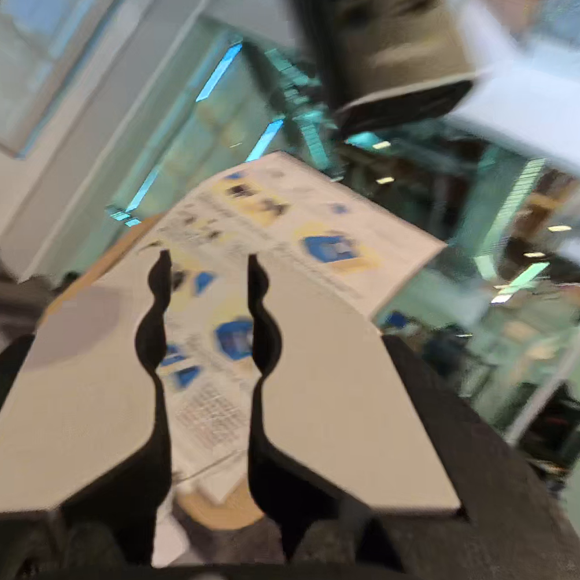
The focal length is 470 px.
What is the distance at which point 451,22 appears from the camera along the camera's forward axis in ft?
0.53

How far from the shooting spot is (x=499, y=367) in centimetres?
540.9

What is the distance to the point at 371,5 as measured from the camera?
0.16 m

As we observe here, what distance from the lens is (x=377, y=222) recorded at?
2.105 feet

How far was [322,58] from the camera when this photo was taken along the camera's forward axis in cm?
15.6

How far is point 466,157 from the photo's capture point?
441.2 centimetres

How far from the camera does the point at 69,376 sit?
7.9 centimetres

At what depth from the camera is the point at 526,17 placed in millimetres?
2817

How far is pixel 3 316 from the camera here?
8.250ft
